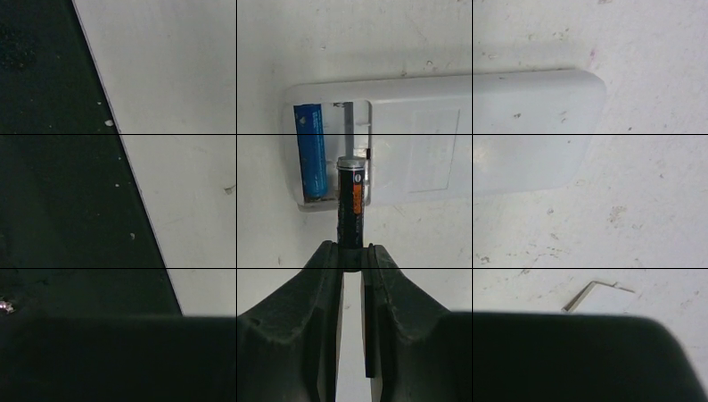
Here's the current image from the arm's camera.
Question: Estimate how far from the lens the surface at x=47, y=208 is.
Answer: 0.165 meters

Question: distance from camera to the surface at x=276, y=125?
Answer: 0.159 meters

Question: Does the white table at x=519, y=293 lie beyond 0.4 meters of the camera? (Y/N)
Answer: N

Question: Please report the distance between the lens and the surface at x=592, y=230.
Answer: 0.230 meters

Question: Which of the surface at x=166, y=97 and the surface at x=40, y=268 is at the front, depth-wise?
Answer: the surface at x=166, y=97

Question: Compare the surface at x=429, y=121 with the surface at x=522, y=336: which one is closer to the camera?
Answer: the surface at x=522, y=336

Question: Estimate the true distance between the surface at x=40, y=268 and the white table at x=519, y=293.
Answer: 0.270 meters

